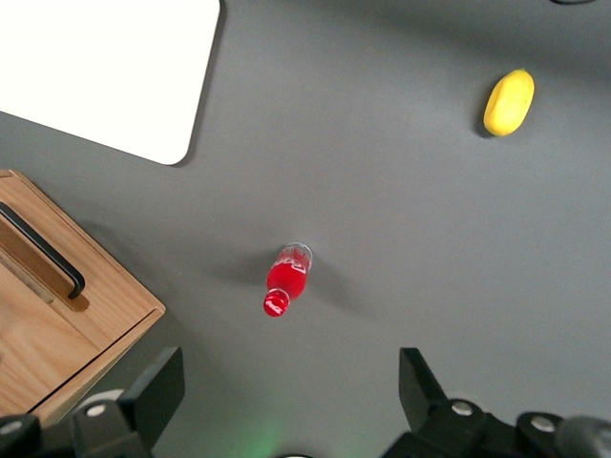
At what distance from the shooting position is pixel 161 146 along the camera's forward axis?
57.4 cm

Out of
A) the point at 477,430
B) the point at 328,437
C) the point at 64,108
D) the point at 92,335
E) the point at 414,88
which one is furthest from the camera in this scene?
the point at 328,437

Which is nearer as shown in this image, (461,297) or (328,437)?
(461,297)

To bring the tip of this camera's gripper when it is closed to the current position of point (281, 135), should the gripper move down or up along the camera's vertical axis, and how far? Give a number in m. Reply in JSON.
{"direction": "up", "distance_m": 0.196}

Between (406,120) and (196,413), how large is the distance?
640mm

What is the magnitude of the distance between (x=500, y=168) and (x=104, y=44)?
2.042 ft

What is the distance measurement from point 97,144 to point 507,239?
667 mm

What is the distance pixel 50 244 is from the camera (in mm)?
500

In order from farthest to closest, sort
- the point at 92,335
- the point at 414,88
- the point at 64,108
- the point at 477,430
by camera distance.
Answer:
the point at 64,108 → the point at 414,88 → the point at 92,335 → the point at 477,430

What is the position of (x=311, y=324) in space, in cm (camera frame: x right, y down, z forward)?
(0.3, 16.4, 63.0)

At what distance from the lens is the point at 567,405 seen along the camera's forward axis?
630 millimetres

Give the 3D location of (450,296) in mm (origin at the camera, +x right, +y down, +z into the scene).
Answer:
(229, 109, 600)

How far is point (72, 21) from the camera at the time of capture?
542 millimetres

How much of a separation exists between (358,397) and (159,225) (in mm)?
458

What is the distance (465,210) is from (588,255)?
20.6 centimetres

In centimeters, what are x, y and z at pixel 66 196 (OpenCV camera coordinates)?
(-40.8, -5.6, 61.1)

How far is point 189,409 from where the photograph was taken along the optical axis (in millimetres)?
691

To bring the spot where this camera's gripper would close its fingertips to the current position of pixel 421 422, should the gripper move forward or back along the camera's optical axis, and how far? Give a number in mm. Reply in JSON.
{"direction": "back", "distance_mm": 49}

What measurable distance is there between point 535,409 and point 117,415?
74.3 cm

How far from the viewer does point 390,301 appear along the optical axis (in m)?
0.610

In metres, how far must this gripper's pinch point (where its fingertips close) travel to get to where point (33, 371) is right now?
0.388

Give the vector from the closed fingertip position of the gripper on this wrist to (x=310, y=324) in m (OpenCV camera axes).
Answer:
(0.011, 0.110, 0.475)

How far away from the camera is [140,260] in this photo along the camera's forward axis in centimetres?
62.7

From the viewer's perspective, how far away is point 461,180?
0.556m

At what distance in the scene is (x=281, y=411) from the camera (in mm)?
675

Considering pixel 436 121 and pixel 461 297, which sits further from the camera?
pixel 461 297
